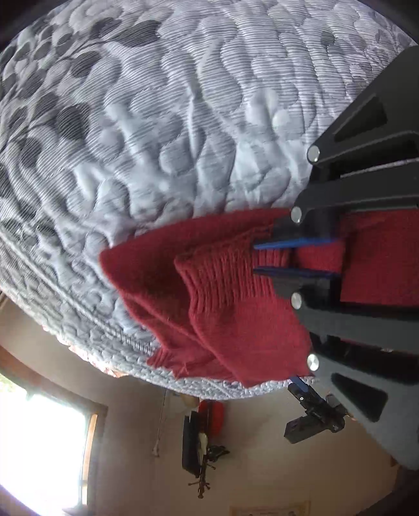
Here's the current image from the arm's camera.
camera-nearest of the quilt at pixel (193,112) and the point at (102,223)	The quilt at pixel (193,112)
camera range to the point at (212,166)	107mm
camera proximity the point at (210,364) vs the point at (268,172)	The point at (268,172)
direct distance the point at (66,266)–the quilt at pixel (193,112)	160mm
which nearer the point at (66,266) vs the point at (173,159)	The point at (173,159)
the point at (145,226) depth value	130mm
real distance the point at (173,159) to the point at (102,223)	66mm
